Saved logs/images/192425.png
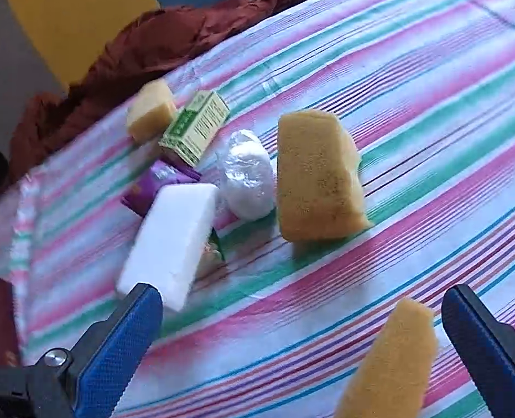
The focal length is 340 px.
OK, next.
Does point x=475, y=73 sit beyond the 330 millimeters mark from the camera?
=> no
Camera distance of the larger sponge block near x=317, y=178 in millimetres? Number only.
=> 199
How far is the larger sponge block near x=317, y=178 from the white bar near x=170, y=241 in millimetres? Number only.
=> 112
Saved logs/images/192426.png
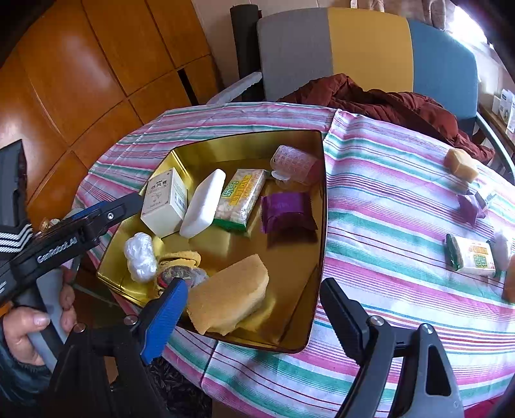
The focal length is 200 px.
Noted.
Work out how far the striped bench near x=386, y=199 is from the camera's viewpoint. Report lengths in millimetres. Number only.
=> 223
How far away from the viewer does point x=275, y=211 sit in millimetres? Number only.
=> 217
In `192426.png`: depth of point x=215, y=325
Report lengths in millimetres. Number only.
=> 135
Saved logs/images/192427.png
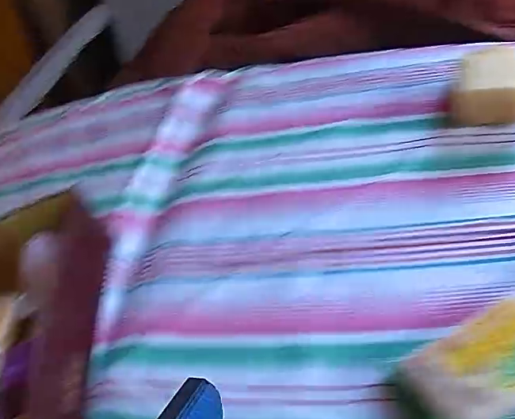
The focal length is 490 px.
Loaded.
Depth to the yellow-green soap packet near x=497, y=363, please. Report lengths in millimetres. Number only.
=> 187
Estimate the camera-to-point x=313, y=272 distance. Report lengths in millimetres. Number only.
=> 283
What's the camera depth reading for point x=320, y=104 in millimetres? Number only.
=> 399
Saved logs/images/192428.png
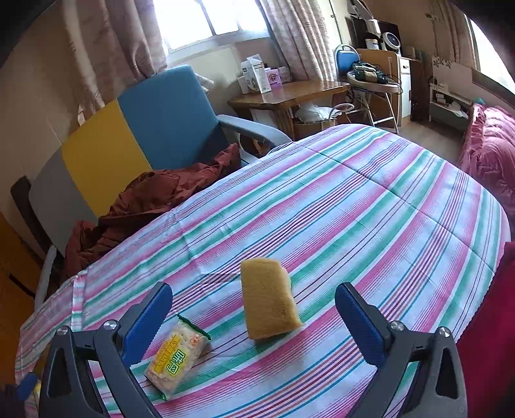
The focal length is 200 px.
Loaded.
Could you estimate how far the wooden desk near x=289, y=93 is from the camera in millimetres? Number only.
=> 783
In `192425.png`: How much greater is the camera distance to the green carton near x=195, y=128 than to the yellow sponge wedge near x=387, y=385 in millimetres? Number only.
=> 196
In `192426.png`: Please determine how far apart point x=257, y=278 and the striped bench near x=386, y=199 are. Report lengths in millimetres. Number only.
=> 208
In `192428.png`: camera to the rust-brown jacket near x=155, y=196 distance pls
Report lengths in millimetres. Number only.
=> 480
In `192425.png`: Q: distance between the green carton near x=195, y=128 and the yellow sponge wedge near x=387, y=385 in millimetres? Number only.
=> 269
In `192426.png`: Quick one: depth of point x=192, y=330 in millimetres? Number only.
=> 142
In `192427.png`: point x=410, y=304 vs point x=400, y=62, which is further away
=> point x=400, y=62
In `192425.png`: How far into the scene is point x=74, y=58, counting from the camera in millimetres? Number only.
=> 819
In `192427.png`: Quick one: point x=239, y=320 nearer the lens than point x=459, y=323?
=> no
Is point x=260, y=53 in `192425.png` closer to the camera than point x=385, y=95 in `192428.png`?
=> yes
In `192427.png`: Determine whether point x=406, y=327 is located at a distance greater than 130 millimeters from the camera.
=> yes
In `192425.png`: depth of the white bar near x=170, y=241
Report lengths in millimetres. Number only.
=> 235
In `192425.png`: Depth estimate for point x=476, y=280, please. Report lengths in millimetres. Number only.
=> 168
